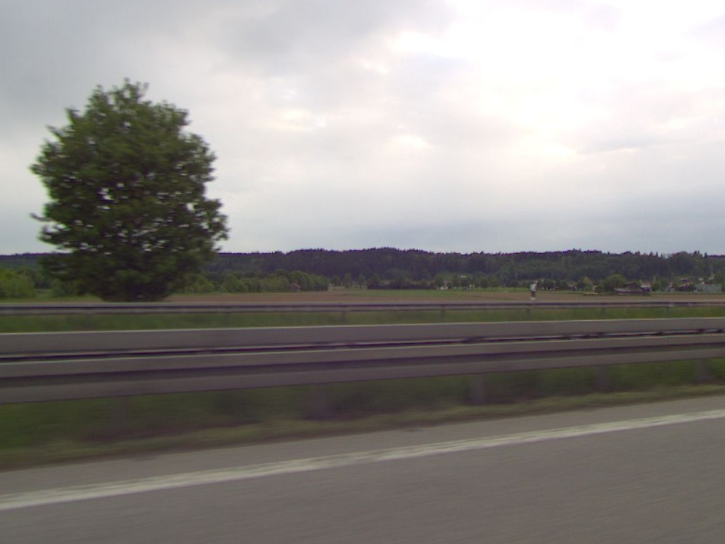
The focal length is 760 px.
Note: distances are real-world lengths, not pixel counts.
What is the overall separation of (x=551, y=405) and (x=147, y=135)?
21186mm

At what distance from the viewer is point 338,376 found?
24.4 ft

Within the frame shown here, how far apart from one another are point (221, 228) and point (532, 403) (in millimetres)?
21594

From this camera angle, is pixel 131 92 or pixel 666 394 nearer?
pixel 666 394

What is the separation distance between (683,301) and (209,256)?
20.7 metres

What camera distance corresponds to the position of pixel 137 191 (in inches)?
1051

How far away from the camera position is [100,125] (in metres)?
26.1

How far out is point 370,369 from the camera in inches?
298

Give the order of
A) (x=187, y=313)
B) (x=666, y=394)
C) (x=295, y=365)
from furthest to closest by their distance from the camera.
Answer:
(x=187, y=313), (x=666, y=394), (x=295, y=365)

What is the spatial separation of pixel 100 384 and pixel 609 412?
16.7ft

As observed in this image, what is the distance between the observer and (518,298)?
28528mm

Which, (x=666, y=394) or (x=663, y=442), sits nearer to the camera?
(x=663, y=442)

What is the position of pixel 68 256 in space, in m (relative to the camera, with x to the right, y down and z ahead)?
(-10.02, -0.51, 26.15)

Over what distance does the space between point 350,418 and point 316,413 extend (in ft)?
1.12

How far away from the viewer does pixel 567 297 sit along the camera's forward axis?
29850mm

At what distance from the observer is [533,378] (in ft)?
30.9

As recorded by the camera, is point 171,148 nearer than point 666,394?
No

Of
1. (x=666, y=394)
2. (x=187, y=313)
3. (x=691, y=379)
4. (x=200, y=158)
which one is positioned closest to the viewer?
(x=666, y=394)

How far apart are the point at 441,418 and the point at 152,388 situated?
2.74 metres

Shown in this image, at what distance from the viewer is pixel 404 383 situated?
864cm

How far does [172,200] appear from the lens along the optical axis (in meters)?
26.4

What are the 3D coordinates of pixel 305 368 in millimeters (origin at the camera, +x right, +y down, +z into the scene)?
(-540, 891, 7256)

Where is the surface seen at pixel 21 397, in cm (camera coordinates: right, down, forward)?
(-269, 95, 605)
